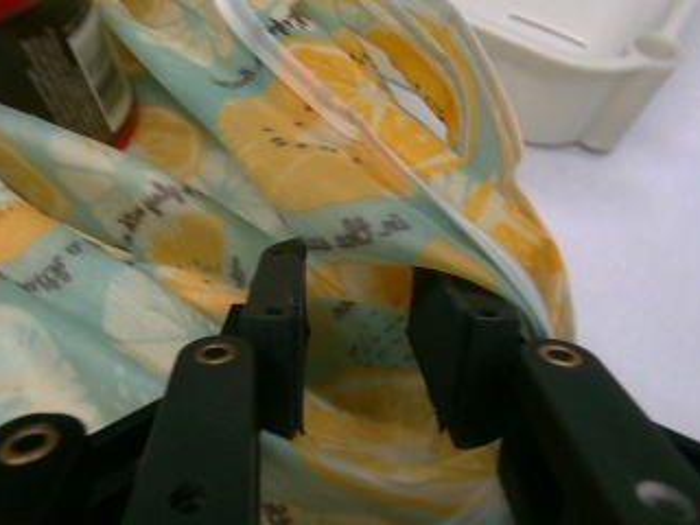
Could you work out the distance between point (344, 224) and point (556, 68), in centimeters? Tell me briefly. Point (344, 224) and point (556, 68) are 9.7 cm apart.
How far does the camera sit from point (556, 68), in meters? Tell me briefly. From the lens, point (556, 68) is about 0.146 m away.
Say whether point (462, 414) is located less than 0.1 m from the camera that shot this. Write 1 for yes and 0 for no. 1
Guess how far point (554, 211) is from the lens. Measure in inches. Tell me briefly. In this image, the depth of point (554, 211) is roughly 6.4 in.
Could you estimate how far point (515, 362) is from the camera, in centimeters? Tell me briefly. From the viewpoint of this photo, point (515, 362) is 7.4 cm away.
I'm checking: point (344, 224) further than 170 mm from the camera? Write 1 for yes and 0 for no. 0
